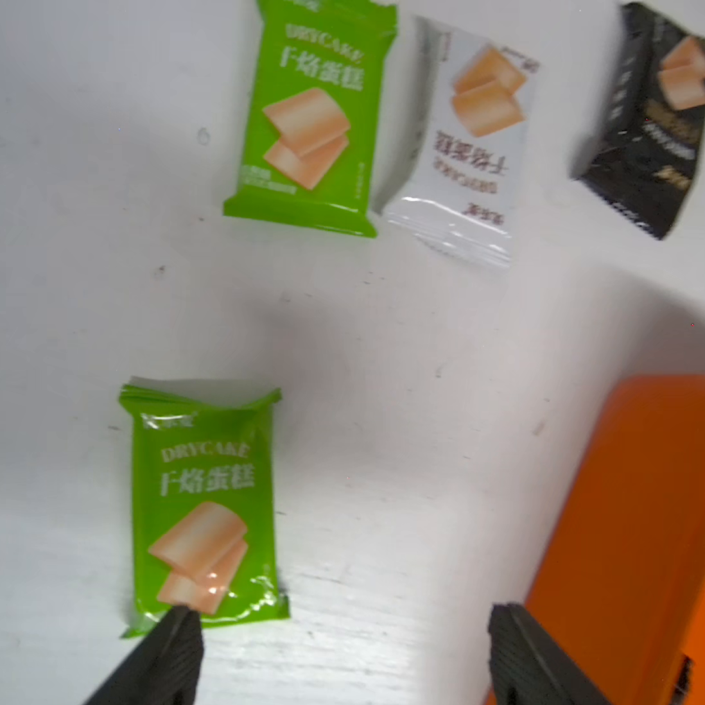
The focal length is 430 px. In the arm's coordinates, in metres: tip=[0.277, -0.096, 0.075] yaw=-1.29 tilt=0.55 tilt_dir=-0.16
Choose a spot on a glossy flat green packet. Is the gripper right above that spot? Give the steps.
Glossy flat green packet: at (201, 513)
Spot straight below the gripper: (304, 527)
Offset right in the picture ~ -0.036 m
Offset up in the picture ~ 0.010 m
Picture right, in the arm's axes = (cos(yaw), sin(yaw)) = (cos(-1.29), sin(-1.29)) = (0.277, -0.961)
Picture up, in the arm's axes = (-sin(yaw), cos(yaw)) = (0.961, 0.277)
Move = offset right * picture right + offset up * picture up = -0.036 * (0.277, -0.961) + 0.010 * (0.961, 0.277) = (0.000, 0.037) m
Target = tip + move = (0.277, -0.096) + (0.000, 0.037) = (0.277, -0.059) m
Distance to move = sqrt(0.000**2 + 0.037**2) = 0.037 m
Lined up (within 0.02 m)? 0.037 >= 0.02, so no
